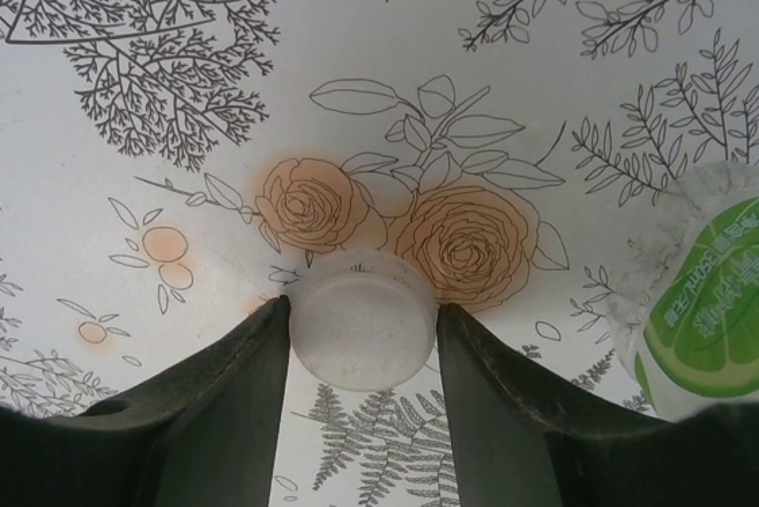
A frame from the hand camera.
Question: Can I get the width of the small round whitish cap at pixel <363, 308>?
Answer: 0.038 metres

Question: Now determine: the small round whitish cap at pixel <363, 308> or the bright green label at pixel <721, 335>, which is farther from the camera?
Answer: The small round whitish cap

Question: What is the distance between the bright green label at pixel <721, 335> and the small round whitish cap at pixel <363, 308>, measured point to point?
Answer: 0.076 metres

